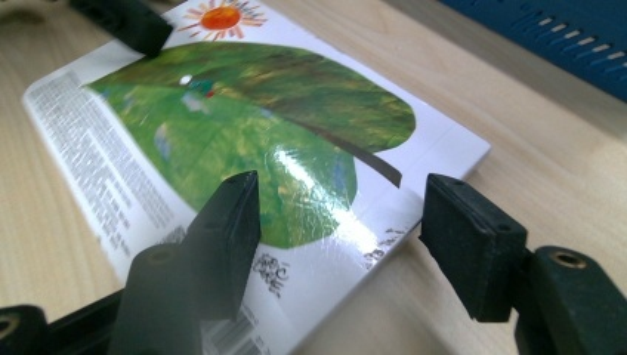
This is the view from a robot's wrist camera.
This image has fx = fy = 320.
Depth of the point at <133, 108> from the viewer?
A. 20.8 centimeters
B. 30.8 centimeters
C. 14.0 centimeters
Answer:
C.
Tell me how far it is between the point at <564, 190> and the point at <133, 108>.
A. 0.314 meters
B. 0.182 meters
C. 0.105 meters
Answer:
B.
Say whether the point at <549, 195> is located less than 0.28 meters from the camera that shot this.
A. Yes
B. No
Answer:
A.
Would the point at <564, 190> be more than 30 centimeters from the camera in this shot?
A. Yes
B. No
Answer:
B.
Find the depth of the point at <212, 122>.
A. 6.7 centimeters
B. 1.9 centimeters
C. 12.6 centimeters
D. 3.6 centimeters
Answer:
C.
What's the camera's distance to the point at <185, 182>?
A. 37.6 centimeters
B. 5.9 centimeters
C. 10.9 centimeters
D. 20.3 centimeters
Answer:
C.
